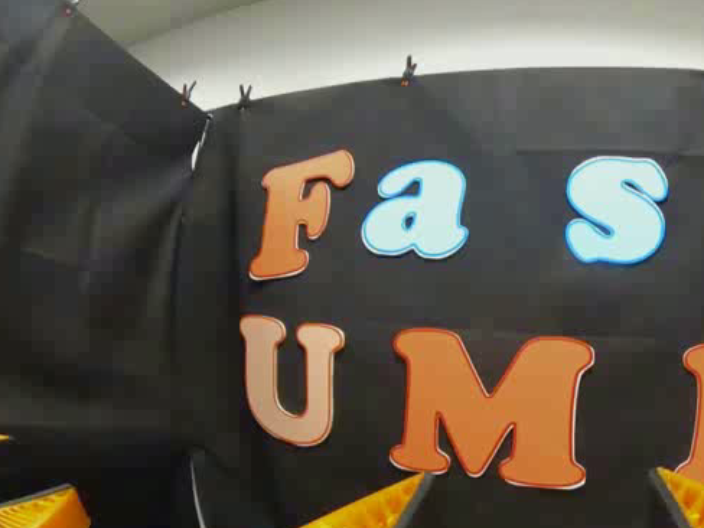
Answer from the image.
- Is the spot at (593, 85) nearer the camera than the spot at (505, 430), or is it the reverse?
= spot at (505, 430)
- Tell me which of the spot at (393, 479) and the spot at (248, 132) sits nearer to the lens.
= spot at (393, 479)
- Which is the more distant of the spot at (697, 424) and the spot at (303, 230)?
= spot at (303, 230)
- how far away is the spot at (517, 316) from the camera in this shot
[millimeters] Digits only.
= 714
